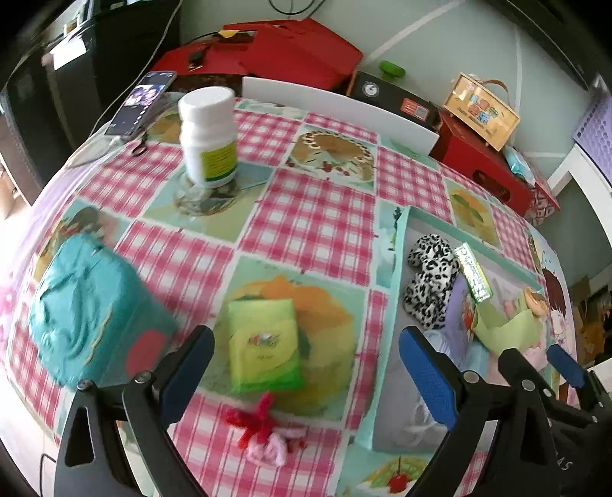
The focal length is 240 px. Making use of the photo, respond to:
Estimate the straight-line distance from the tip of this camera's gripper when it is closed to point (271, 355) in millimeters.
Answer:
35

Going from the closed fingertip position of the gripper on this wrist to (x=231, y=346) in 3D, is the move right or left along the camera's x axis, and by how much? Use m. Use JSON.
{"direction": "left", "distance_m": 0.048}

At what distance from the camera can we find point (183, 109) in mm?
149

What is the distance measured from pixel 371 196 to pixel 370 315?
0.481 feet

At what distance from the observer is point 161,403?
5.6 cm

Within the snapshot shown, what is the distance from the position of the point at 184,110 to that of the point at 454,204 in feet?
1.21

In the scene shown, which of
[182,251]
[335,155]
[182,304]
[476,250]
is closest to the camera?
[182,304]

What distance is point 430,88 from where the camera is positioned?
47.6cm

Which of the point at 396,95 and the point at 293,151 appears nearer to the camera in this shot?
the point at 293,151

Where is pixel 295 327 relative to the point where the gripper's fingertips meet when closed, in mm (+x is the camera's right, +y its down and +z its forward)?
(-6, 8, 24)

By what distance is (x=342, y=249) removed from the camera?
0.22 metres

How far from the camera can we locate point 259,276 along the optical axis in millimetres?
192

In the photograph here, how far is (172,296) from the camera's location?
0.560 ft

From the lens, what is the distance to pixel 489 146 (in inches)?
17.17

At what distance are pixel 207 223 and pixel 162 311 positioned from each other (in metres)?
0.11

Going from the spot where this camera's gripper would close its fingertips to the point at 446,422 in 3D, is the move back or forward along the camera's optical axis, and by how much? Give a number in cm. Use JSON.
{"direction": "back", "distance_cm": 7.5}

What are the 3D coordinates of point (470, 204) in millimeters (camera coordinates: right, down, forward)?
(278, -99, 313)

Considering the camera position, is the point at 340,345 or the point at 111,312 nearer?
the point at 111,312

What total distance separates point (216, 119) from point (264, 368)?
7.83 inches

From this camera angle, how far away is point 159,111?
11.60 inches

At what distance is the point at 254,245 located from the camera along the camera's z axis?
0.21 metres

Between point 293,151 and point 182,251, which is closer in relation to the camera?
point 182,251

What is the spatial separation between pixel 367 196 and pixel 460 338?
188 mm

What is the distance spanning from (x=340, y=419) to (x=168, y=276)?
182 mm

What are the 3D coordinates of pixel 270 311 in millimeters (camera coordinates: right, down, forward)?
(-23, 33, 156)

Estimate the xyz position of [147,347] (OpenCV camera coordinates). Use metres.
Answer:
(-0.098, 0.053, 0.115)

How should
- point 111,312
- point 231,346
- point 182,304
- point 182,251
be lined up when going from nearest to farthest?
1. point 111,312
2. point 231,346
3. point 182,304
4. point 182,251
